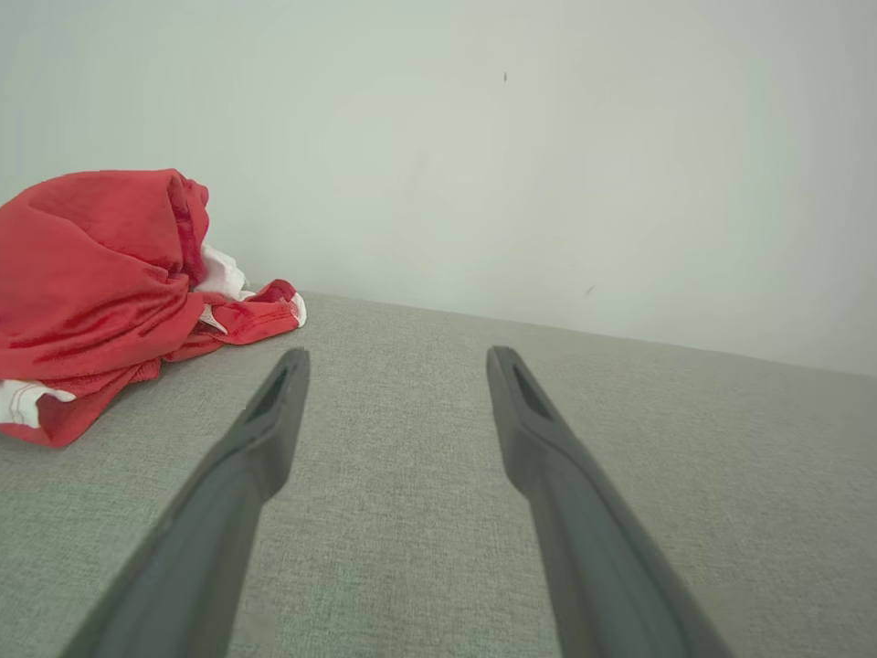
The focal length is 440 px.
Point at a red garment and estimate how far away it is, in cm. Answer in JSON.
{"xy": [68, 307], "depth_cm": 25.3}
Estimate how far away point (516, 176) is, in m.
0.570
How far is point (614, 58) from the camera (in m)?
0.506
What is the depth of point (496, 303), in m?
0.650
